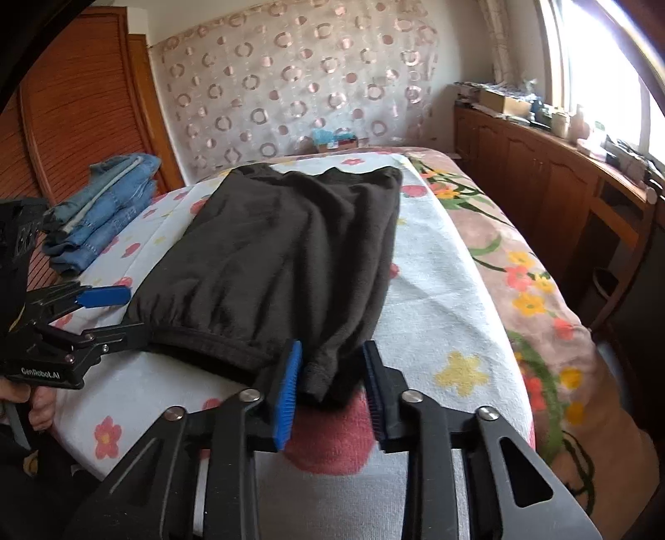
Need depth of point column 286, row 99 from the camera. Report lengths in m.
Close to 1.694 metres.
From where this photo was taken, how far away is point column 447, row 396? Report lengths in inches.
The depth is 4.1 inches.
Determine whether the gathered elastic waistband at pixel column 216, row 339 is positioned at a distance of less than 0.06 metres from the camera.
No
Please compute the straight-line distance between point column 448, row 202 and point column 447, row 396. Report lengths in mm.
755 millimetres
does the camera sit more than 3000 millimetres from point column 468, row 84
No
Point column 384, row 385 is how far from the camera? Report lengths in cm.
Its depth is about 8.5 centimetres.
